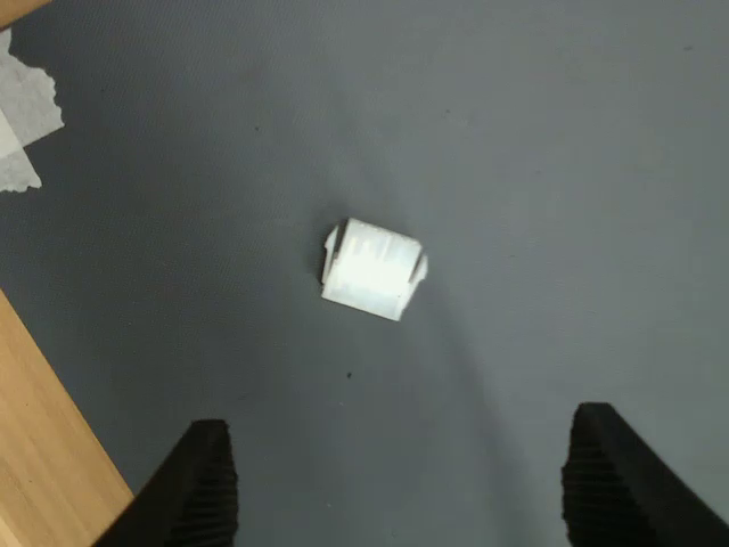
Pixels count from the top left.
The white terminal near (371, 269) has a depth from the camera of 203 millimetres.
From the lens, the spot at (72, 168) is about 207 millimetres away.
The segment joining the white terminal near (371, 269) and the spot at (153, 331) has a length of 72 millimetres.
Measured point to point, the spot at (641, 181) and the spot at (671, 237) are 20 millimetres apart.
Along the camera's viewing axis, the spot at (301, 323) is 217 millimetres out.
